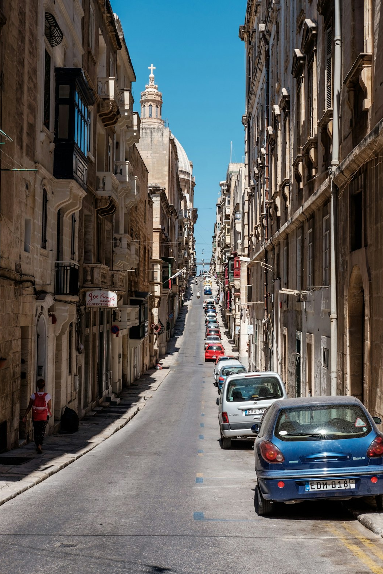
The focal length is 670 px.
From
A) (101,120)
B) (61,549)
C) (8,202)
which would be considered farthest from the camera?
(101,120)

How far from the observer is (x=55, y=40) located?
19292mm

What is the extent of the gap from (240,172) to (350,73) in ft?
201

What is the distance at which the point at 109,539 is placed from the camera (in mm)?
7338

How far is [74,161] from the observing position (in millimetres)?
19860

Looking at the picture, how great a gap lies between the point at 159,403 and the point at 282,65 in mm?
16296

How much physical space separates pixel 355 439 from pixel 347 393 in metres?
6.74

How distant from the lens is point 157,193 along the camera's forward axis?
6000 centimetres

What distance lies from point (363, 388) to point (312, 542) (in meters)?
7.79

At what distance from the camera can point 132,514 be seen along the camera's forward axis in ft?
28.7

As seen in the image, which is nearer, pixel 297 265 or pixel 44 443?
pixel 44 443

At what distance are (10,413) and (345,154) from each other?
9.71 meters

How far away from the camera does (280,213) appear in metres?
28.8

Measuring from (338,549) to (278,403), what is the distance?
291 centimetres

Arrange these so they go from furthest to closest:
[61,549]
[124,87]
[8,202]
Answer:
[124,87], [8,202], [61,549]

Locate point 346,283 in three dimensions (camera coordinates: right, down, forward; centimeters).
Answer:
(354, -8, 1537)

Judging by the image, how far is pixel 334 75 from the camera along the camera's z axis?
15843 mm

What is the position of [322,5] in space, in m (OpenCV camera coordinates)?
(3.43, -7.38, 17.65)

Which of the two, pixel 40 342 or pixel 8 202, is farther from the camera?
pixel 40 342

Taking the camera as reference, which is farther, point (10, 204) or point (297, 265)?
point (297, 265)

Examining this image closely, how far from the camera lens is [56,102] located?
1962cm

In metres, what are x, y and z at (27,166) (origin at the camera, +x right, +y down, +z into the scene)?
(-4.08, -3.00, 16.70)

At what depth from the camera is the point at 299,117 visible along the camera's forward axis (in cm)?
2315
